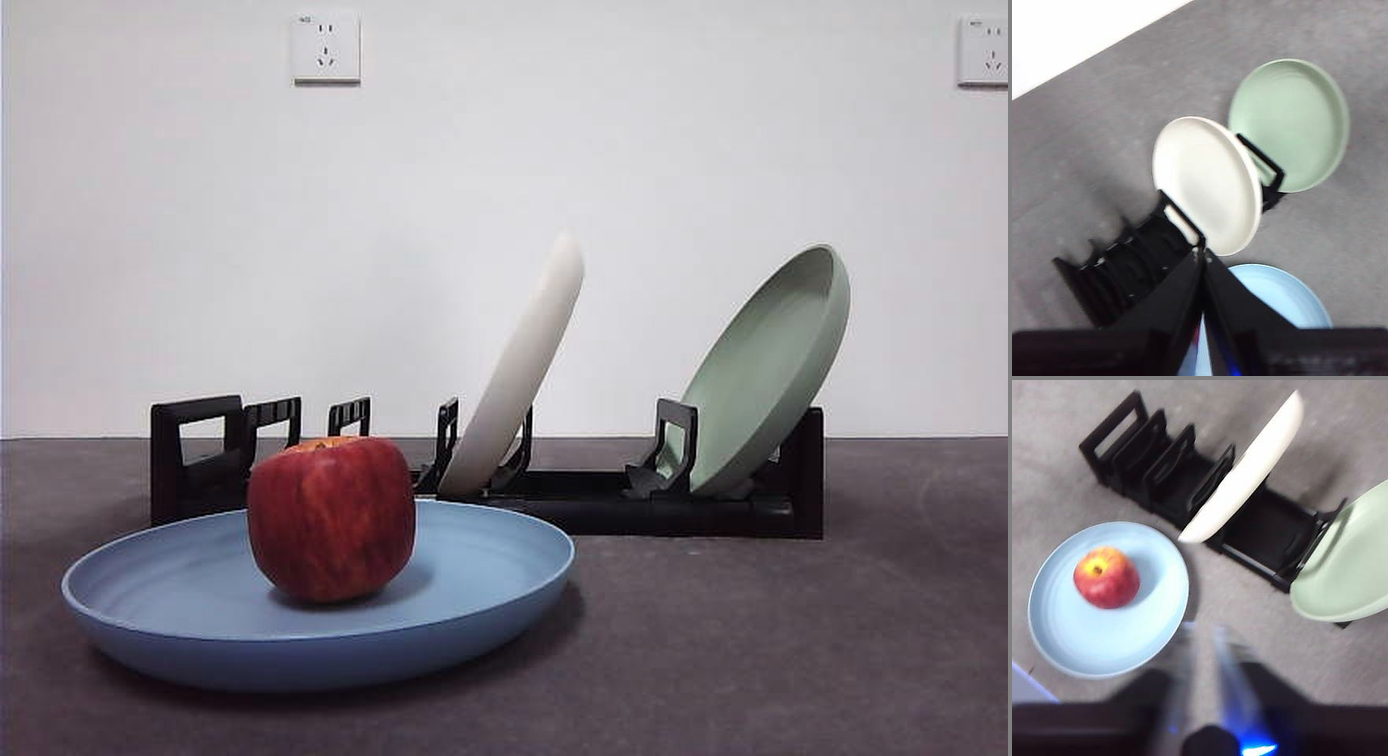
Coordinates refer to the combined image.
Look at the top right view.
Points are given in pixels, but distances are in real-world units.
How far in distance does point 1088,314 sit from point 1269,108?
39.9cm

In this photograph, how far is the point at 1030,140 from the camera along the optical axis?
2.242ft

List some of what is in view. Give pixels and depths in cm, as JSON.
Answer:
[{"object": "blue plate", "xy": [1282, 298], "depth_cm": 50.4}, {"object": "rack", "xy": [1130, 267], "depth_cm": 53.0}]

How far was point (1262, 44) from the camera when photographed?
30.67 inches

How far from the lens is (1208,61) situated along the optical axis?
2.507 feet

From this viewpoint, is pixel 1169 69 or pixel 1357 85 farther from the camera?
pixel 1169 69

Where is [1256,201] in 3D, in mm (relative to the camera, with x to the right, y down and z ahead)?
(70, 17, 435)

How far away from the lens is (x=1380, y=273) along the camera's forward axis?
0.519 m

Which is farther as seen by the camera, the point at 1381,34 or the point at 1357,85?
the point at 1381,34

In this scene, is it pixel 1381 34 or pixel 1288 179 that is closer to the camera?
pixel 1288 179

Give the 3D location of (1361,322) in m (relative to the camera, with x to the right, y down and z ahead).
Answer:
(0.221, 0.184, 0.488)

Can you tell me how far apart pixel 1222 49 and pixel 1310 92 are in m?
0.327

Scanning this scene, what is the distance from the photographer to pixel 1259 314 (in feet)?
0.275

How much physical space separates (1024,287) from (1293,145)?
46.2 centimetres

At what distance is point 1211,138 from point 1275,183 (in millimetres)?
143

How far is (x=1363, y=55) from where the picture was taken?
2.437 ft

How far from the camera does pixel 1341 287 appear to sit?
20.19 inches

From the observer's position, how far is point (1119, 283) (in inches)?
20.17
